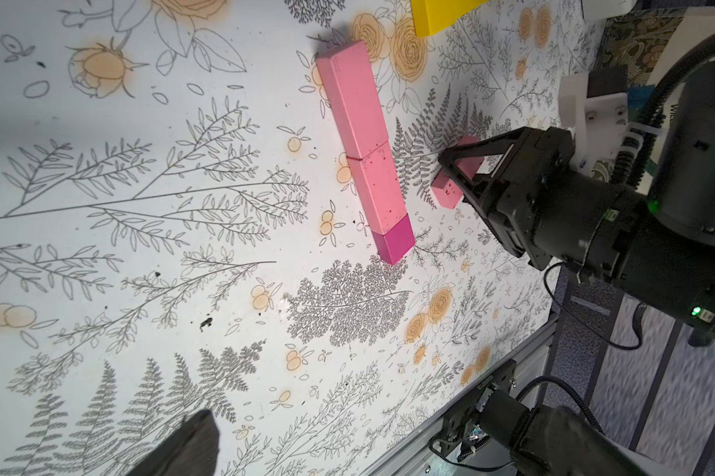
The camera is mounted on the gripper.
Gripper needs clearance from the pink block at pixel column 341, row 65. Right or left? Right.
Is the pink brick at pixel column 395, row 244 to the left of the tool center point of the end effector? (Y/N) N.
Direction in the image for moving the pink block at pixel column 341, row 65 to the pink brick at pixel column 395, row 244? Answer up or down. Down.
